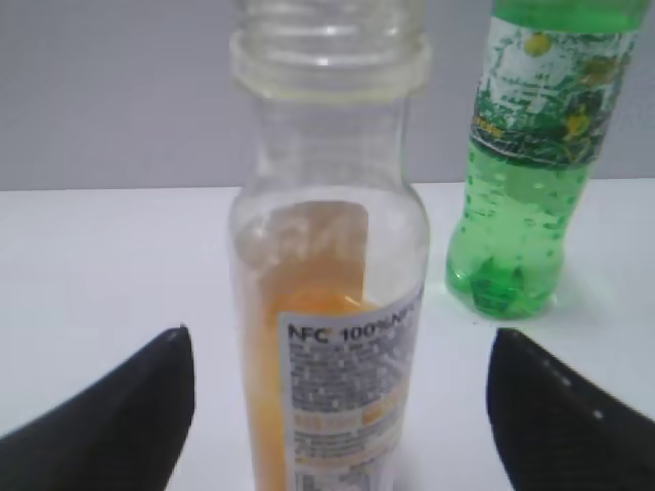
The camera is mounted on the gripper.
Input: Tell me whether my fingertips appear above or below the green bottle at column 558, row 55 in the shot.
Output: below
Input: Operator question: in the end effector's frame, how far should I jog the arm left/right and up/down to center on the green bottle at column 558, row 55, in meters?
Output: right by 0.090 and up by 0.067
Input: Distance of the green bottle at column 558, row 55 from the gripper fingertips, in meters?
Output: 0.163
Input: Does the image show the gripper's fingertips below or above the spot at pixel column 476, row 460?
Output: above
